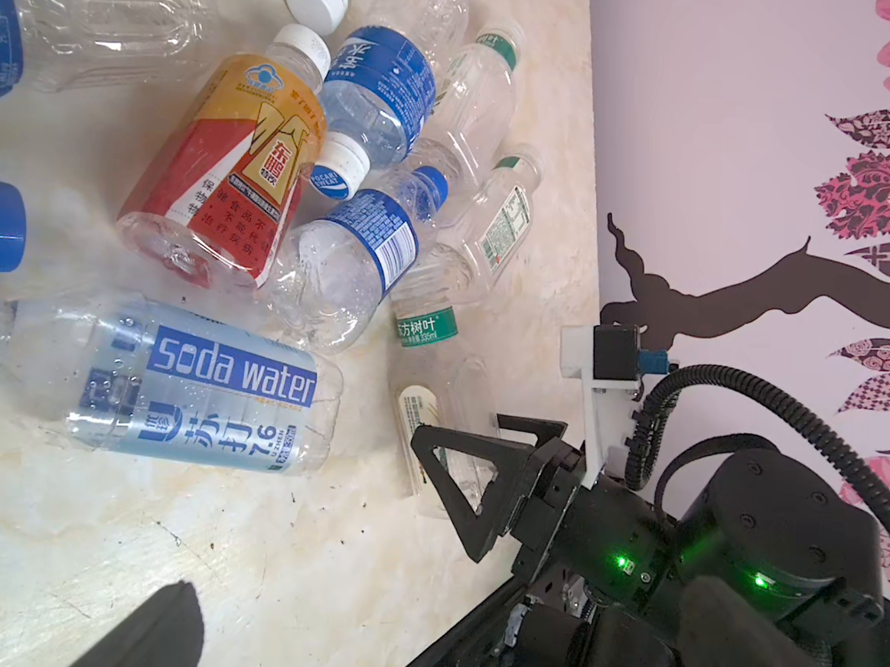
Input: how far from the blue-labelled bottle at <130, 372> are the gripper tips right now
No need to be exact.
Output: 148mm
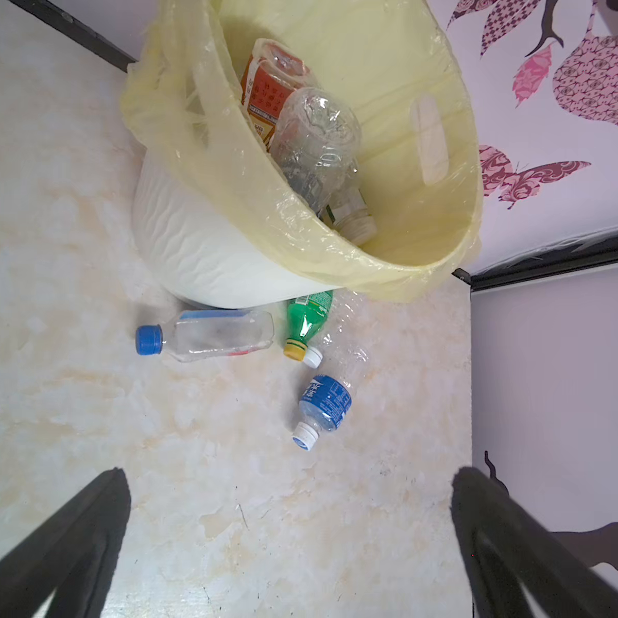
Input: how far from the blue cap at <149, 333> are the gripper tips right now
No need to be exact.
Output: 318mm
